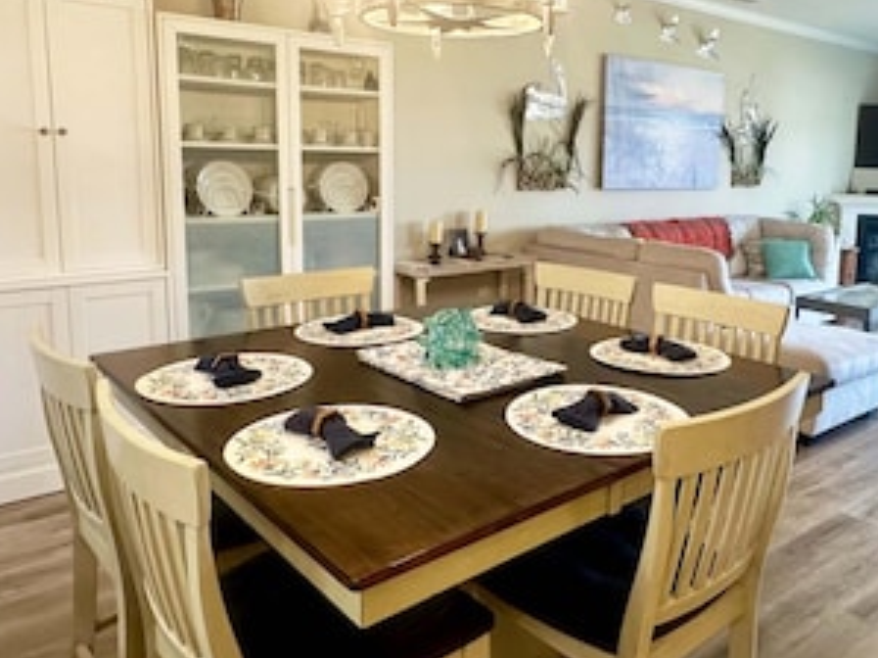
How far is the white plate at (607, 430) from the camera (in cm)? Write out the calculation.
Opposite edges: (504, 412), (688, 418)
True size ~ 39.6 cm
Size in the image = sqrt((688 - 504)**2 + (418 - 412)**2) = 184 px
Focal length ~ 730 px
Distance = focal length * true size / size in the image = 730 * 39.6 / 184 = 157.1 cm
